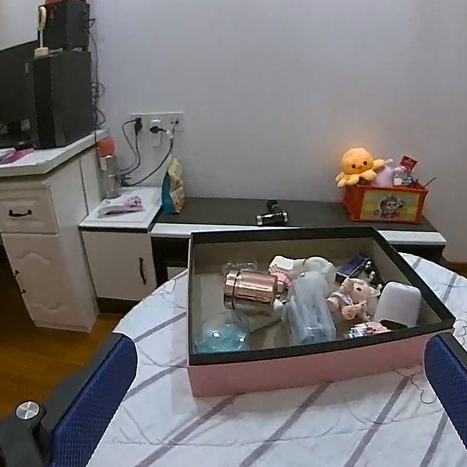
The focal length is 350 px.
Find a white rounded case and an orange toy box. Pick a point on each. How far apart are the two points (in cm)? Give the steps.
White rounded case: at (397, 304), depth ≈ 38.3 cm
Orange toy box: at (385, 202), depth ≈ 140.1 cm
Offset across the image ≈ 37.8 cm
Depth offset = 140.1 − 38.3 = 101.8 cm
Straight-line distance = √(offset across the image² + depth offset²) = √(37.8² + 101.8²) = 108.6 cm
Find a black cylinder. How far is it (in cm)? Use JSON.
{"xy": [272, 218], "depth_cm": 133.6}
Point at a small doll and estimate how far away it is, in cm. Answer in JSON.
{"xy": [351, 296], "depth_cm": 41.0}
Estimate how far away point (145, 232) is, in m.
1.227
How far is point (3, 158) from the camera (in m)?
1.010
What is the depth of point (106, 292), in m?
1.350
